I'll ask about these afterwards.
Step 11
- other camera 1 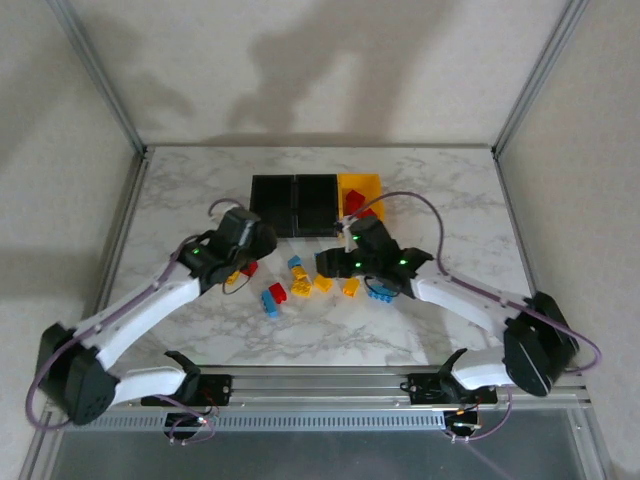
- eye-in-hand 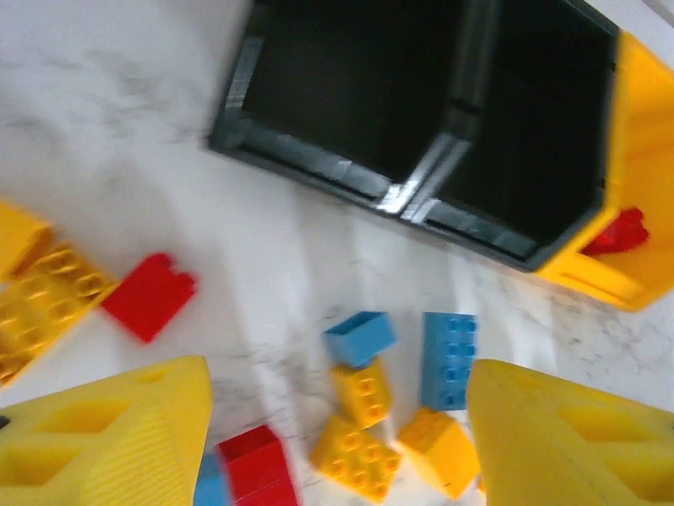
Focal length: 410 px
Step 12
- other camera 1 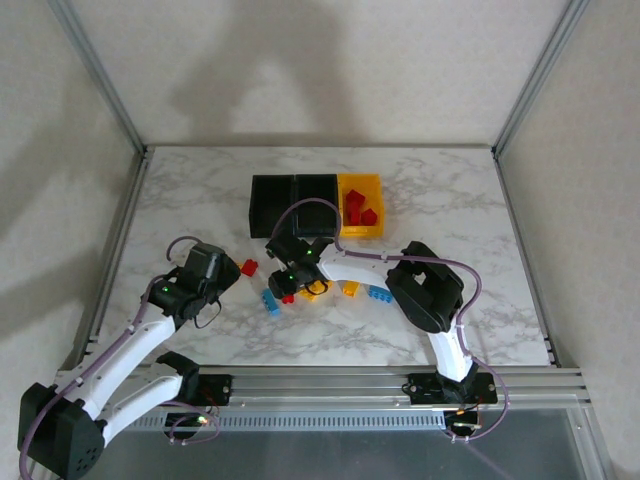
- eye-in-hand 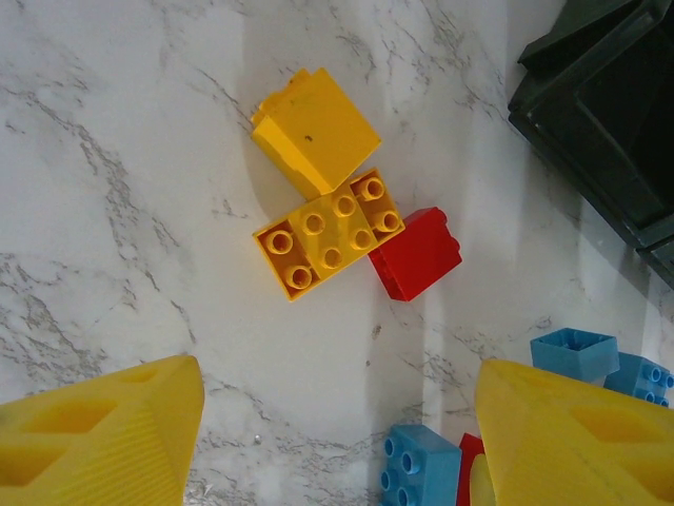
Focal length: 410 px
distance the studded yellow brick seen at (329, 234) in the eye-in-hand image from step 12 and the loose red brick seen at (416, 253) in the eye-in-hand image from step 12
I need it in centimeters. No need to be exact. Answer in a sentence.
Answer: That's roughly 5 centimeters.
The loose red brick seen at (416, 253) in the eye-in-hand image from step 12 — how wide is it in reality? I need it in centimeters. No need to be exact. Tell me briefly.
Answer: Close to 4 centimeters.
